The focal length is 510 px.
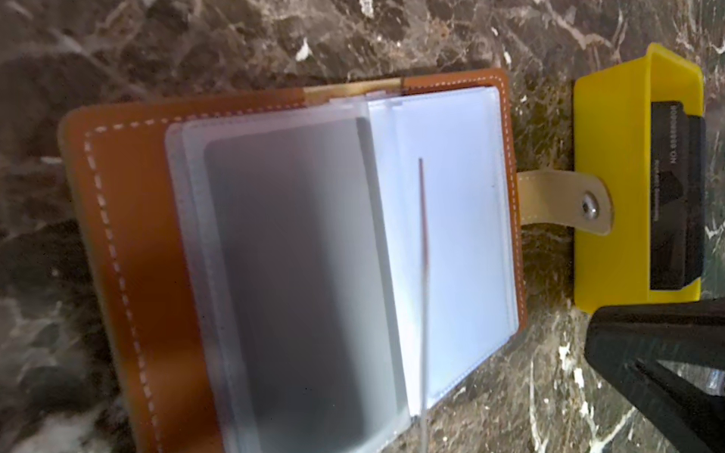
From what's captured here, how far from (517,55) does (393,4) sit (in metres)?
0.076

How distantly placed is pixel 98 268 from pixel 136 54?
4.6 cm

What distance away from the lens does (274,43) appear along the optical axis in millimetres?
138

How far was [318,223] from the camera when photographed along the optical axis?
0.133 m

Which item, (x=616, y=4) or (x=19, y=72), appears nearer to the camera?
(x=19, y=72)

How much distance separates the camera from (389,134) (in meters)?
0.153

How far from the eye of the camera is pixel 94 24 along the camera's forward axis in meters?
0.111

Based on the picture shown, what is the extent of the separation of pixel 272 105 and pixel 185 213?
3.3 centimetres

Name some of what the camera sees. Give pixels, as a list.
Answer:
- yellow tray [611,220]

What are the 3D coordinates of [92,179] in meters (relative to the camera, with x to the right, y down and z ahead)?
(-0.046, -0.008, 0.095)

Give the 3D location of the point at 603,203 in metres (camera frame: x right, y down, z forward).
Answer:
(0.089, -0.008, 0.178)

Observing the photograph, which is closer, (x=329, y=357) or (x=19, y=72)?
(x=19, y=72)

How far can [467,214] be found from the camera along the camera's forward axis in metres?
0.181

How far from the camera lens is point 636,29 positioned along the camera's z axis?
1.001 ft

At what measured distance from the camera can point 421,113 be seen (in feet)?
0.536

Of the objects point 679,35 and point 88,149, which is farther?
point 679,35

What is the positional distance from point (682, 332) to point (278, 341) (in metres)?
0.138

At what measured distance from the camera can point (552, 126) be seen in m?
0.238
